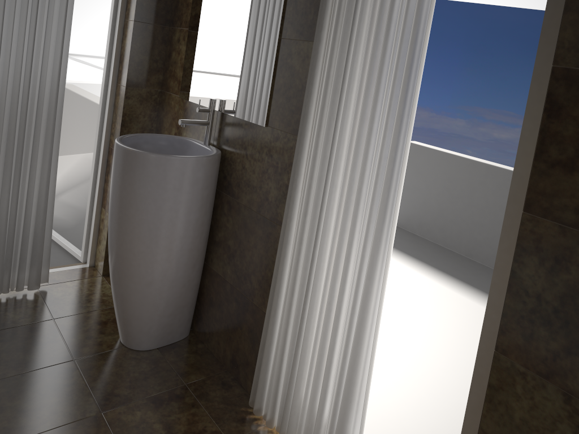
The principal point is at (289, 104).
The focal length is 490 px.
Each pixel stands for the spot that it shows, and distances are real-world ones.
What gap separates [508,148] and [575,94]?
14.9 meters

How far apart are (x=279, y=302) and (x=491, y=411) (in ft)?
2.58

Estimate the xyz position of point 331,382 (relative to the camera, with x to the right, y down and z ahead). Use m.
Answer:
(0.14, 0.91, 1.60)

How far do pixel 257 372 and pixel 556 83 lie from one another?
1.47m

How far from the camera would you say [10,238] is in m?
2.34

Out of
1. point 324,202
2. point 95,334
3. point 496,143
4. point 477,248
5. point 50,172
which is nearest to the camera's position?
point 324,202

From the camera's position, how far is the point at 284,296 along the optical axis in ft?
5.91

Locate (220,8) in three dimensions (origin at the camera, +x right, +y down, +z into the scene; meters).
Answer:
(-0.32, -0.45, 2.30)

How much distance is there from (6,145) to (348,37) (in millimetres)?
1704

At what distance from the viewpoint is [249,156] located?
2064 millimetres

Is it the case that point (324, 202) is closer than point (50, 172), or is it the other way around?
point (324, 202)

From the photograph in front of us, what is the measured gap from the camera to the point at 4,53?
87.8 inches

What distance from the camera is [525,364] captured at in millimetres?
1155

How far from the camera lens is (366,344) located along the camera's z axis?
1500mm

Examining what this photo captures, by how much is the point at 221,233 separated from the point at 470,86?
46.2ft

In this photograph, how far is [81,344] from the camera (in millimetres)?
2110

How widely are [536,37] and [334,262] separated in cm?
1482

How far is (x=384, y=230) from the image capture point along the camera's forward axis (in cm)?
145

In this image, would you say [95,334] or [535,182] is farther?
[95,334]

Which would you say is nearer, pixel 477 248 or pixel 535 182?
pixel 535 182

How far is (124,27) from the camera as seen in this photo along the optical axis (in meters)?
2.70

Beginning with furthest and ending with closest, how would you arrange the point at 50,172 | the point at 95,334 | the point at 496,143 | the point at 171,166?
the point at 496,143, the point at 50,172, the point at 95,334, the point at 171,166

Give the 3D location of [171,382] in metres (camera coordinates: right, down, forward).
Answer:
(-0.47, 1.12, 1.96)
